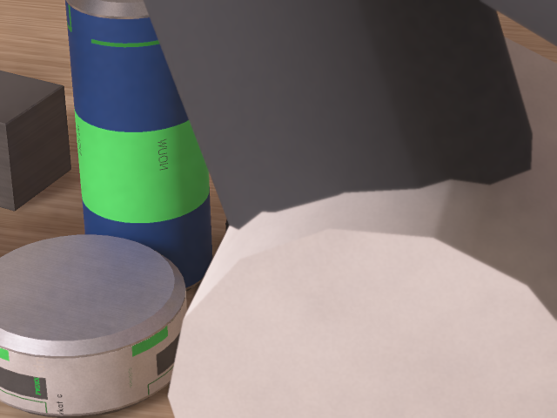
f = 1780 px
Tell me the distance between the camera and pixel 318,412. (in mm) Spell it out.
four hundred thirty-two millimetres
Has the can near 87,325 got more than 300 millimetres of space between it and the camera?
yes
Can you see whether pixel 72,177 or pixel 102,165 is farther from the camera?
pixel 72,177
